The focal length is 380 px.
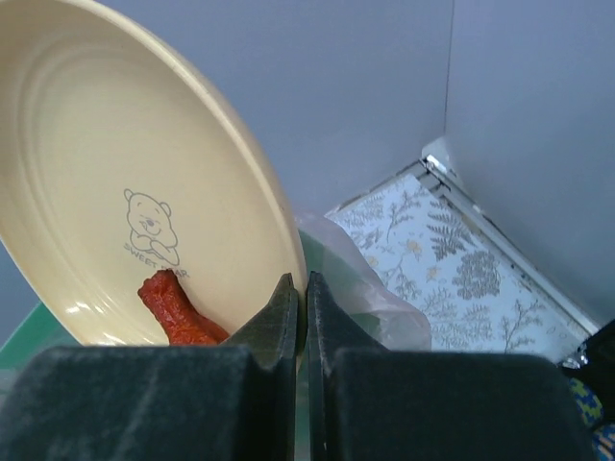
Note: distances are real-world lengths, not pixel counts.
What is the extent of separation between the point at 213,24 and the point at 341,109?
16.8 cm

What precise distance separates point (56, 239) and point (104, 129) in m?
0.090

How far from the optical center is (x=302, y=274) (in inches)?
4.82

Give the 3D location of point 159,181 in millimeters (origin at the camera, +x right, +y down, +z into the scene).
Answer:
(-66, -23, 166)

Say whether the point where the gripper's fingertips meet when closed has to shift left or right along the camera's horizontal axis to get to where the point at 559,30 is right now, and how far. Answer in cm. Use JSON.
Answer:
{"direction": "right", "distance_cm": 19.4}

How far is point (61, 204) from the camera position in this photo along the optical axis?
0.207 metres

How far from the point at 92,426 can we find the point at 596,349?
1.377ft

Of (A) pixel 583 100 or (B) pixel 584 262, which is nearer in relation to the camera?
(A) pixel 583 100

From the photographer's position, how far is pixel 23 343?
9.46 inches

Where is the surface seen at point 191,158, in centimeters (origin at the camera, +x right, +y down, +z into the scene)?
(-4.6, -3.0, 15.0)

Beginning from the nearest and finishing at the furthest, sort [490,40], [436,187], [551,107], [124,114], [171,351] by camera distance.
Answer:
1. [171,351]
2. [124,114]
3. [551,107]
4. [490,40]
5. [436,187]

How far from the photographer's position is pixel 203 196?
0.157m

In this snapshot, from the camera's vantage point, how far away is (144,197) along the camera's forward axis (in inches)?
6.92

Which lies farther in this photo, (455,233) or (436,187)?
(436,187)

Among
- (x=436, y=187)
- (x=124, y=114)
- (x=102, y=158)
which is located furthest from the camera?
(x=436, y=187)

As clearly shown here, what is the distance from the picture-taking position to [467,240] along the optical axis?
47.5cm

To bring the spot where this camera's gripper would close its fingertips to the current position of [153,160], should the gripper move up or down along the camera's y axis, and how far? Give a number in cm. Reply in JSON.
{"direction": "up", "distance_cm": 5.1}

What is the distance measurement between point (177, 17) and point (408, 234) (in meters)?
0.359

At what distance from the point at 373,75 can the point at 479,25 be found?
109mm

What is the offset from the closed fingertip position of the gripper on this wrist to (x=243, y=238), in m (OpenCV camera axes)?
(-0.025, -0.018, 0.007)

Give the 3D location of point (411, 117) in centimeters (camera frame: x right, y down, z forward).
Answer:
(13.4, -15.1, 48.4)

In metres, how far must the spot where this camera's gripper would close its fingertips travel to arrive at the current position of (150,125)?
0.090

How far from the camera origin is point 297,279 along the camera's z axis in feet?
0.402

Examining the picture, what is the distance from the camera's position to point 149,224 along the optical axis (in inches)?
7.20

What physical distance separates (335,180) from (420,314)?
0.337 meters

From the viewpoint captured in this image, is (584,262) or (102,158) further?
(584,262)

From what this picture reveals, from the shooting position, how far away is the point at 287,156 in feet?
1.405
